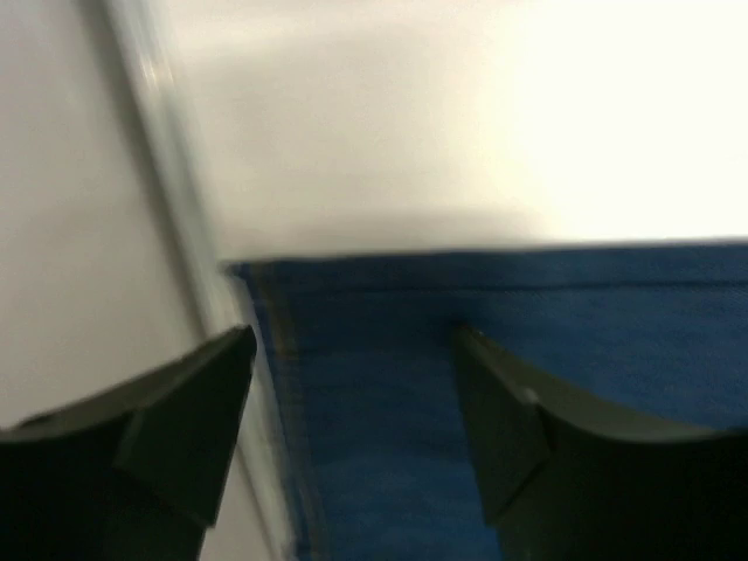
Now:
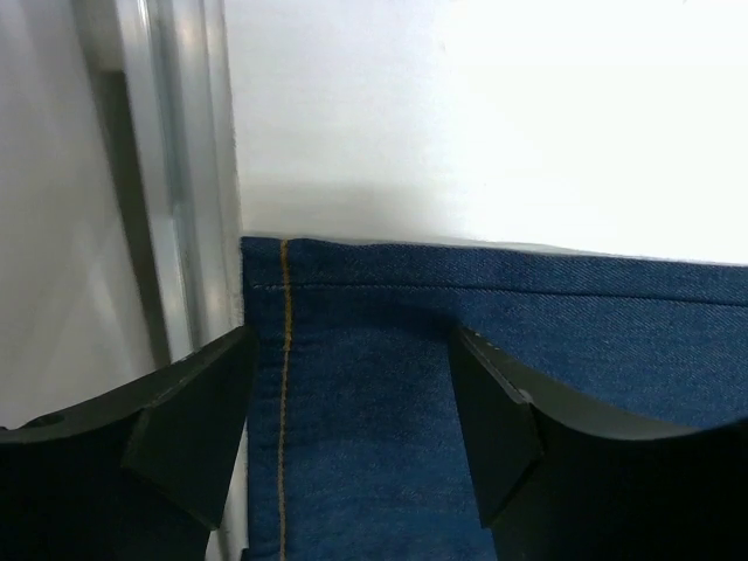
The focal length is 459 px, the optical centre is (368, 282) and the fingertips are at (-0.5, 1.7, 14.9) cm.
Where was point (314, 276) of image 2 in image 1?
[308, 288]
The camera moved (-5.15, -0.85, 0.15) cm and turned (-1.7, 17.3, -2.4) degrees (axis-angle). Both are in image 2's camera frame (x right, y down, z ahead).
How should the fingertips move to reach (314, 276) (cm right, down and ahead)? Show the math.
Same point in image 1: (308, 288)
Lens distortion: small
With the camera's turn undone = (308, 288) rotated by (1.7, -17.3, 2.4) degrees = (157, 268)
Shift in x = 157 - 314 = -157 px
Pixels from centre = 157 - 368 = -211 px
Depth = (focal length * move right - pixels from centre * move ahead) / shift = (459 * (-5.15) - (-211) * 0.15) / (-157) = (-2363.85 - (-31.65)) / (-157) = -2332.2 / (-157) = 14.9 cm
Right of the camera = (x - centre x) * depth / focal length = (314 - 368) * 14.9 / 459 = -1.8 cm
Down from the camera = (y - centre y) * depth / focal length = (276 - 282) * 14.9 / 459 = -0.2 cm
Offset = (right, down, depth) - fingertips = (-1.8, -0.2, 14.9) - (-0.5, 1.7, 14.9) = (-1.3, -1.9, 0.0) cm
Between the fingers? maybe
